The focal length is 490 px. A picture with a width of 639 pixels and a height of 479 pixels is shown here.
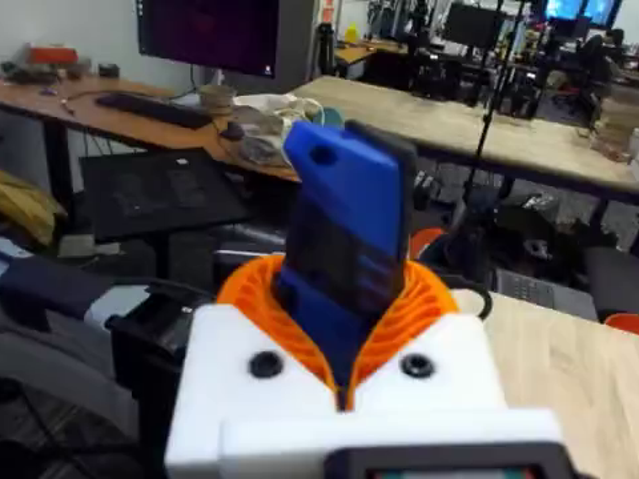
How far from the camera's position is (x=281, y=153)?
142.1cm

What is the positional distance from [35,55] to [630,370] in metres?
2.141

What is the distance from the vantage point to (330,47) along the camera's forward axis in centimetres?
329.5

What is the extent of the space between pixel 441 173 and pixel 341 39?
1613 mm

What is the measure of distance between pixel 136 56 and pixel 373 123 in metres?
1.231

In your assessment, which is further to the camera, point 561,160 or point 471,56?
point 471,56

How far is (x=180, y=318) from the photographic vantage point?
37.5cm

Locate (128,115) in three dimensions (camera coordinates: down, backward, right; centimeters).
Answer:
(-42.6, -167.2, -65.2)

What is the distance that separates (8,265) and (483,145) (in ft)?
6.931

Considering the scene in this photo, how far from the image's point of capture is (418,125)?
87.86 inches

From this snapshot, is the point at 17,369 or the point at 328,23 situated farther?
the point at 328,23

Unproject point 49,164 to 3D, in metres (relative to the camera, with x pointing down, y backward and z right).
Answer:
(-0.318, -2.071, -1.134)

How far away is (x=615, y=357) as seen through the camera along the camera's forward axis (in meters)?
0.781

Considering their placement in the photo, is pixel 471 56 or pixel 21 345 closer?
pixel 21 345

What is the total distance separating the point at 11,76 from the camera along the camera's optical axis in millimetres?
1796

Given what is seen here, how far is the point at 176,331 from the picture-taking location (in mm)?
360

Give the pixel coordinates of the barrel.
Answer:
[348,260]

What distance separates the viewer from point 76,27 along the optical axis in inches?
81.19
